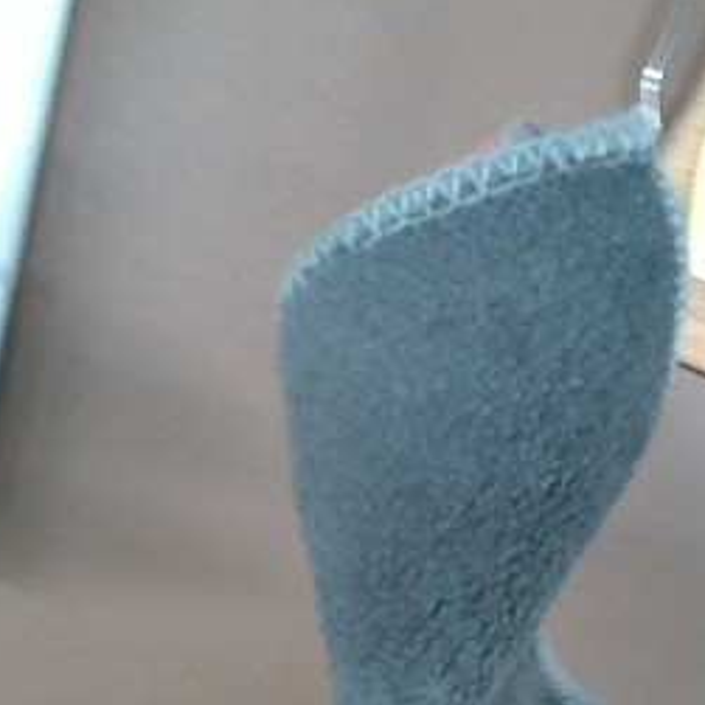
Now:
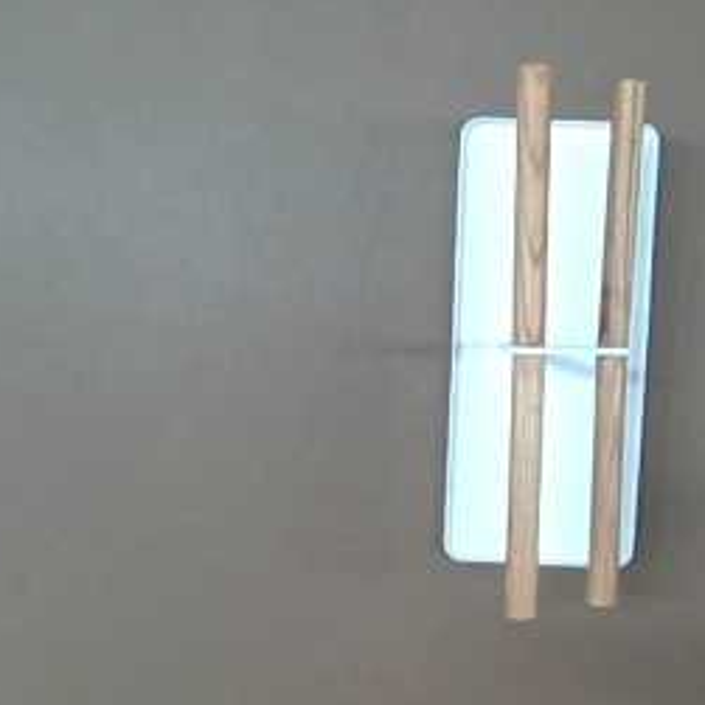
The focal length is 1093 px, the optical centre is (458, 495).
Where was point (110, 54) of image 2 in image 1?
out of view
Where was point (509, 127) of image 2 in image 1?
out of view
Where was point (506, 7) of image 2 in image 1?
out of view
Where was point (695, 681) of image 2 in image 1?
[31, 699]
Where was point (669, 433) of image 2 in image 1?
[40, 362]
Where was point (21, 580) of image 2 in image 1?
out of view
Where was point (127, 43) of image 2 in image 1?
out of view
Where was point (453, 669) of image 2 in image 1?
out of view
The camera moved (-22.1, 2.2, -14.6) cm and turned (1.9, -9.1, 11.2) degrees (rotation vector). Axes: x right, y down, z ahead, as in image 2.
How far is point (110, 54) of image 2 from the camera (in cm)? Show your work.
In image 1: out of view, so can't triangulate
Depth by eye: about 58.9 cm
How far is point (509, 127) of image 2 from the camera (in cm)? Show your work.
In image 1: out of view, so can't triangulate
Depth by eye: about 57.5 cm
